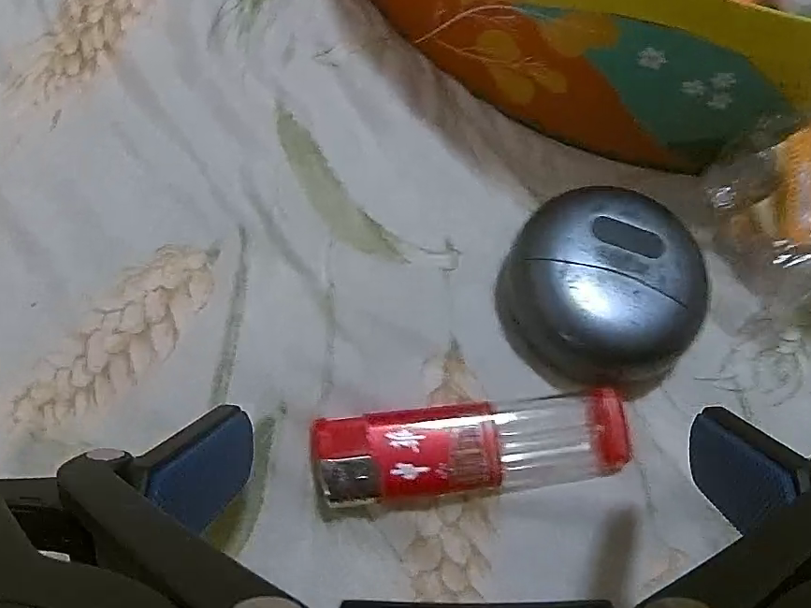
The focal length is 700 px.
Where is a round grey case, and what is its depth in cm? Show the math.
Position in the image: (601, 289)
Opposite edges: (517, 239), (696, 334)
Size in pixels = √((696 − 517)² + (334 − 239)²) = 203 px
True size ≈ 6.3 cm
Depth = focal length × true size / size in pixels = 700 × 6.3 / 203 = 21.7 cm
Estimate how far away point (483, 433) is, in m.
0.187
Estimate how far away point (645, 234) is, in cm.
21.4
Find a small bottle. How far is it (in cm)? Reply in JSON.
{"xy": [441, 449], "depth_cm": 18.1}
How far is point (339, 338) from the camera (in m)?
0.200
